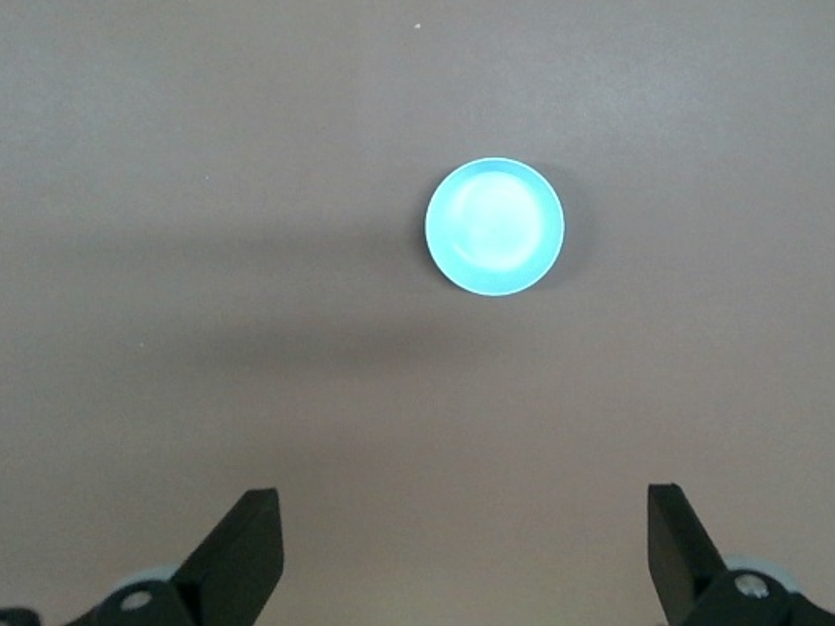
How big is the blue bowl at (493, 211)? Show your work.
Real size ≈ 12.4 cm
Edge pixels: (425, 226), (563, 226)
Size in the image = 563 − 425 = 138 px
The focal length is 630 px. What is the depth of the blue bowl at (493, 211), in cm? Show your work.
Depth = focal length × real size ÷ size in the image = 630 × 12.4 ÷ 138 = 56.6 cm
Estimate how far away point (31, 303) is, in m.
0.585
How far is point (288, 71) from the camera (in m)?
0.554
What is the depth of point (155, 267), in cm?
58.2
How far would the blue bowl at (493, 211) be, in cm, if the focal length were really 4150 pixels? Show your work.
Depth = focal length × real size ÷ size in the image = 4150 × 12.4 ÷ 138 = 372.9 cm
